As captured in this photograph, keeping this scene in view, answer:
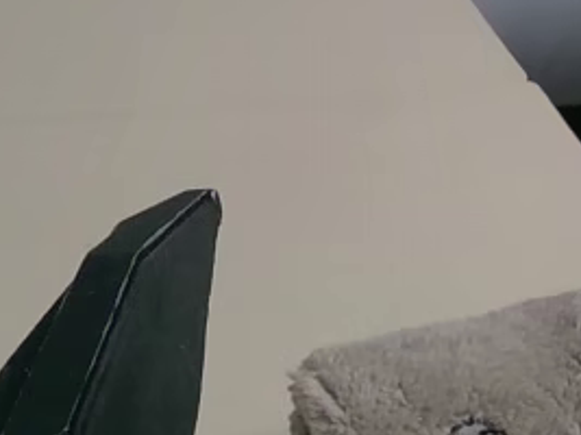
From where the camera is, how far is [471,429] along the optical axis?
17.5cm

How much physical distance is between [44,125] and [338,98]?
0.499 ft

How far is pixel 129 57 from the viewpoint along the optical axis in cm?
46.6

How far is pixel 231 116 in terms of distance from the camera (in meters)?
0.436

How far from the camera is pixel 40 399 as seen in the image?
0.084 m

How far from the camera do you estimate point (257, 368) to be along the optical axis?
320 mm

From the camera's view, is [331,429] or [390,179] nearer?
[331,429]

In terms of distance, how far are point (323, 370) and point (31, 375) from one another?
4.26 inches

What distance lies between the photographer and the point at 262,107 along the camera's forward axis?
446 millimetres

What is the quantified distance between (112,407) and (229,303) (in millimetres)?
255

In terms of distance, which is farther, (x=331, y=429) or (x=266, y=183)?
(x=266, y=183)

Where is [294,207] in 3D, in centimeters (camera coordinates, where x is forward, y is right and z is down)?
(38.8, 0.2, -0.5)

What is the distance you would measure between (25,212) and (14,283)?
0.042 m

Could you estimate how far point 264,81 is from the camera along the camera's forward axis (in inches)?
18.33

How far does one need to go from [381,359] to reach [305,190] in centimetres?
21.4

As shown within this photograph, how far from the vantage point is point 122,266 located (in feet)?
0.332

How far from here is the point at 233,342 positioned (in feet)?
1.078

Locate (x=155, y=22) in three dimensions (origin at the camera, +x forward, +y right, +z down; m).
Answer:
(0.500, -0.079, -0.115)

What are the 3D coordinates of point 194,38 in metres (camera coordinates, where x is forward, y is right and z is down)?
(0.492, -0.055, -0.104)

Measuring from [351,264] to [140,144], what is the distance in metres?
0.120
